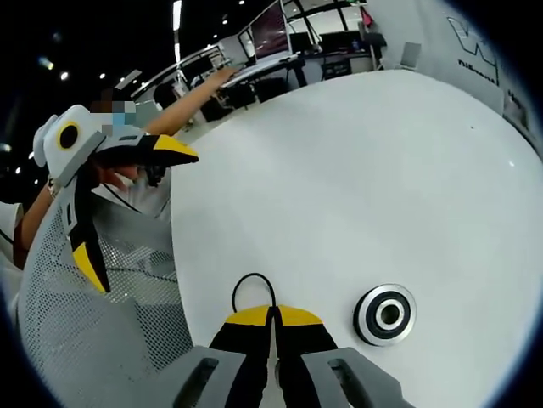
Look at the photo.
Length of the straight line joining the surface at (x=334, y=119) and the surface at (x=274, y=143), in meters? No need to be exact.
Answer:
It's about 0.12 m.
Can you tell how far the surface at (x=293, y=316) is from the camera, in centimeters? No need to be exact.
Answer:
The surface at (x=293, y=316) sits about 9 cm away.
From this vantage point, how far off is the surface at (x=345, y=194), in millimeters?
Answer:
Somewhere near 168 mm.
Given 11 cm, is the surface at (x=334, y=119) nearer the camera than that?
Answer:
no
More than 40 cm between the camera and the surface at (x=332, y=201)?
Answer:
no
